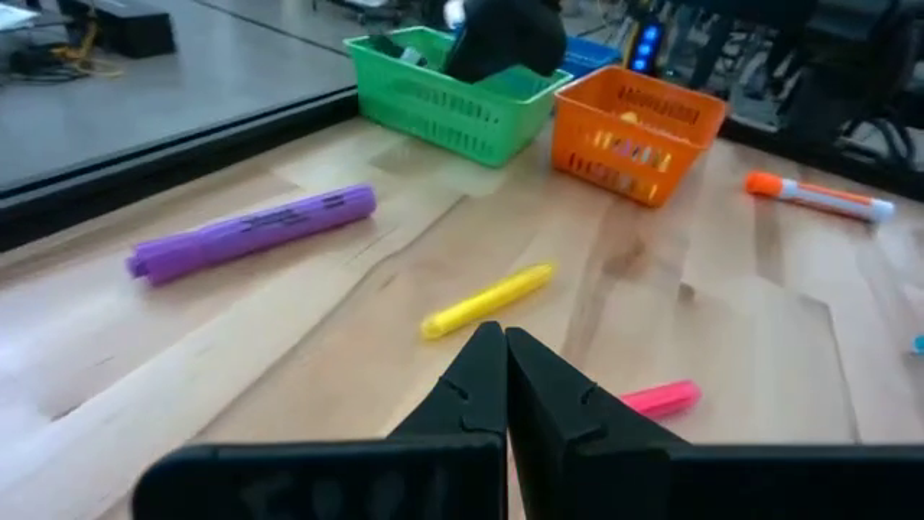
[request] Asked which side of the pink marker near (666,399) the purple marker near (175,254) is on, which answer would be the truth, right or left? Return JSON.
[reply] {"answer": "left"}
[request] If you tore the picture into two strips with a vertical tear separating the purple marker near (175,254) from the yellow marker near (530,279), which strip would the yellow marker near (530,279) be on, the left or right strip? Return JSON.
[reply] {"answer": "right"}
